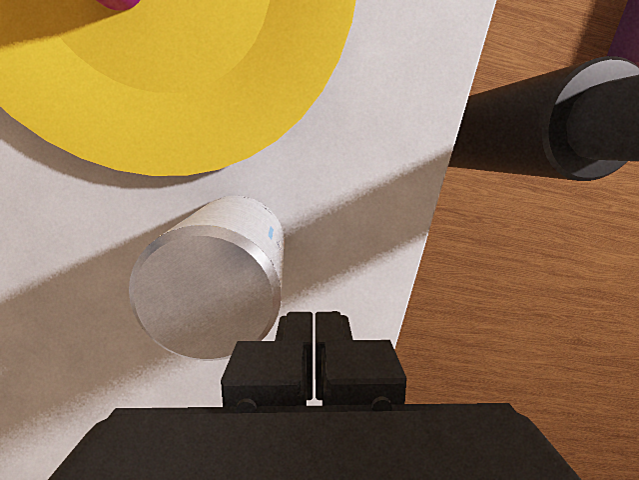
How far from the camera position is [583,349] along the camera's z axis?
1.491m

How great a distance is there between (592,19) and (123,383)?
164.5 cm

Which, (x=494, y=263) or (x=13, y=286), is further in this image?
(x=494, y=263)

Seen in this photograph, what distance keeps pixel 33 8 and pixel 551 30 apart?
1449mm

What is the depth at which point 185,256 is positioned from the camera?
15.1cm

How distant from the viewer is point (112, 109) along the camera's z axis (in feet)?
0.724

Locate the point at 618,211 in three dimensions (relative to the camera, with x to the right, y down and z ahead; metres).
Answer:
(1.224, -0.116, 1.316)

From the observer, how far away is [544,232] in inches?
51.61

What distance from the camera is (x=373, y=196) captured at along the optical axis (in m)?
0.263

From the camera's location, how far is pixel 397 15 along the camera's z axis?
0.753 ft

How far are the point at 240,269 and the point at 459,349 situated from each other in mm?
1510

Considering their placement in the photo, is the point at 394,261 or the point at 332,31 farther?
the point at 394,261

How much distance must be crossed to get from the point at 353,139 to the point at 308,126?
0.121 feet

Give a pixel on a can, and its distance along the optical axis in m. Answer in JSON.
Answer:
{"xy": [211, 280], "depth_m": 0.155}

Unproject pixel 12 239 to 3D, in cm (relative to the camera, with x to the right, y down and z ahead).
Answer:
(-23.6, 0.0, 24.7)

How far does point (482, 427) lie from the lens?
0.071m

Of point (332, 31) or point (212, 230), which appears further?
point (332, 31)

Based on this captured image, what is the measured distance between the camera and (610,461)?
1.710 meters
